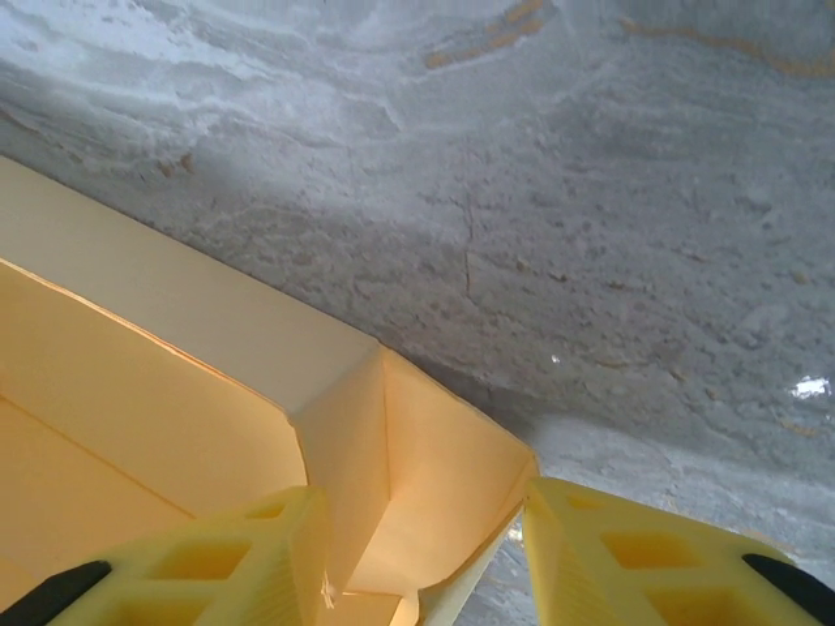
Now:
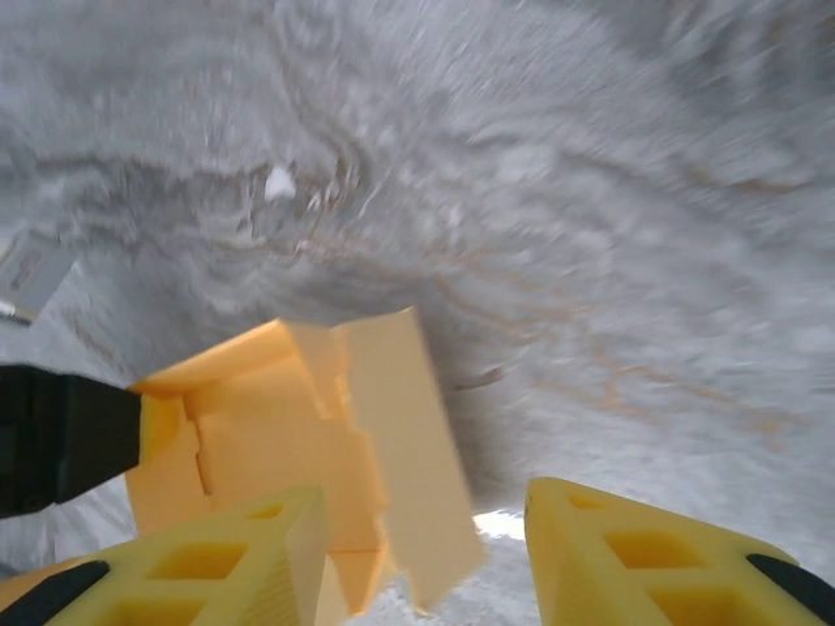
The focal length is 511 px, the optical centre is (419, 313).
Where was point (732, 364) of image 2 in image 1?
out of view
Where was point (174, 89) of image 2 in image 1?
out of view
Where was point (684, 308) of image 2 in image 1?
out of view
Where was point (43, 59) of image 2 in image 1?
out of view
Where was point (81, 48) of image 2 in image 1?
out of view
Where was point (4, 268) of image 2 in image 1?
out of view
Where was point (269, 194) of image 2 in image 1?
out of view
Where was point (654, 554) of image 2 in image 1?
on the gripper
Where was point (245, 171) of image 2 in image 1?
out of view
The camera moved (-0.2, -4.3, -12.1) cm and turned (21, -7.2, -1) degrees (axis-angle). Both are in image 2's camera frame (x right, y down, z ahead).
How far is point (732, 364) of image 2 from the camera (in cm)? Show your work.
Match in image 1: out of view, so can't triangulate
Estimated depth ≈ 17.5 cm
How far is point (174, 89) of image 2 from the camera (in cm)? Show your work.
Match in image 1: out of view, so can't triangulate
Estimated depth ≈ 30.7 cm
